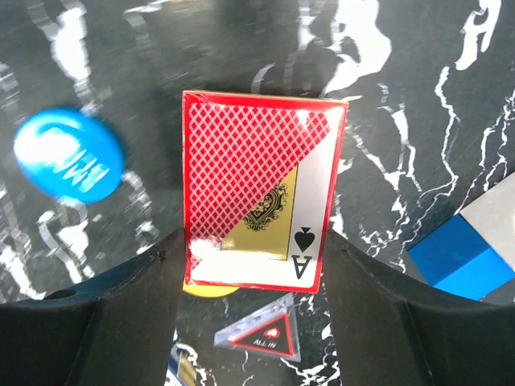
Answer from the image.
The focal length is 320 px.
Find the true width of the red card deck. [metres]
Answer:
0.063
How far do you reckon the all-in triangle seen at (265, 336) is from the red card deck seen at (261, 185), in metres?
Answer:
0.147
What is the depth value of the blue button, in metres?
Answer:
0.157
